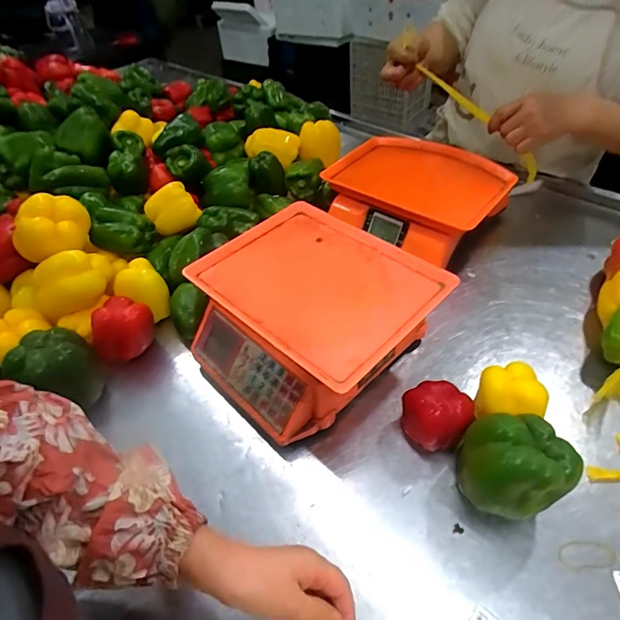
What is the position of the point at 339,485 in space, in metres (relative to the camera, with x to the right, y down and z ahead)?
(0.035, 0.207, 0.494)

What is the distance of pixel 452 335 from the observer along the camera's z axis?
637mm

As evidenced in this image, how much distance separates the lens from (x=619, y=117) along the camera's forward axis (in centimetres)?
67.0

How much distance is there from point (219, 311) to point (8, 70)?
3.256 feet

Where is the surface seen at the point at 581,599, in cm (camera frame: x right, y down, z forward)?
(26.3, 28.1, 40.4)

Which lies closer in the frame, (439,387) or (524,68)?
(439,387)

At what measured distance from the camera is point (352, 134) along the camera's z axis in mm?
1096

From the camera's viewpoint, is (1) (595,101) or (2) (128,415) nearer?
(2) (128,415)

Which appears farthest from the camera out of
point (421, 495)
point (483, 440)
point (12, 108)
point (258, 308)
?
point (12, 108)

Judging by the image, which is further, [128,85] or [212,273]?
[128,85]

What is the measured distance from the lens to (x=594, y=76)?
2.275 feet

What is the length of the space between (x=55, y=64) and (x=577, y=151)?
1385mm

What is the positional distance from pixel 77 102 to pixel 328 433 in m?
0.86

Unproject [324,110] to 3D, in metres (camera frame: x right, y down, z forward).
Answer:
(0.038, -0.506, 1.073)

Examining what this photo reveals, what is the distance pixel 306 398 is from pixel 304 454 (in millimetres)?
90

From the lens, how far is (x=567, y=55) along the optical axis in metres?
0.70

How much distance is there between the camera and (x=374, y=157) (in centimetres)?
79.0

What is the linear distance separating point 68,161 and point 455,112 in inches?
31.42

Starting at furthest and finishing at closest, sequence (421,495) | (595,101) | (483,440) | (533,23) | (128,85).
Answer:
(128,85), (533,23), (595,101), (421,495), (483,440)

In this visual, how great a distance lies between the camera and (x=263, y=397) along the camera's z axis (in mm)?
527

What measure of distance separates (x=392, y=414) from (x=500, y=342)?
207mm

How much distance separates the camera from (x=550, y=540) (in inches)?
17.39

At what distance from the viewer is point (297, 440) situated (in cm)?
51.2
